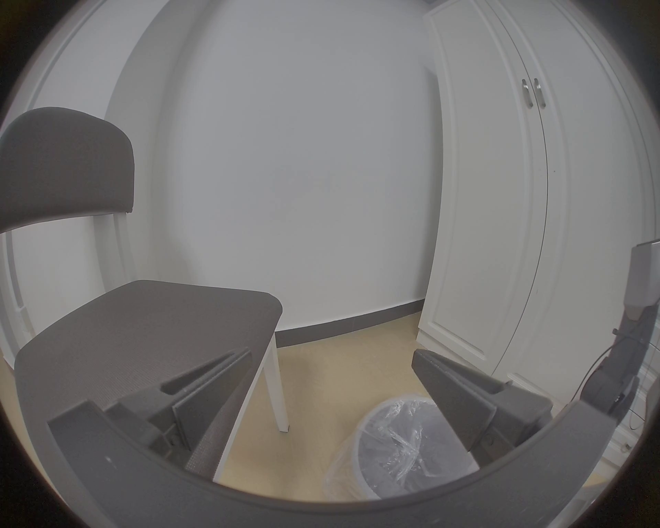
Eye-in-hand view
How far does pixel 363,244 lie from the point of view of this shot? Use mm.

770mm.

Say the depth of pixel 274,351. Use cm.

30cm.

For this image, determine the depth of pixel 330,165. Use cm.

62cm.

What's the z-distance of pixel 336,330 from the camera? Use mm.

840mm.

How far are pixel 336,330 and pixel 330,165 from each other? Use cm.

73cm.

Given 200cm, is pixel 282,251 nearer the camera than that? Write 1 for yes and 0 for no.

1

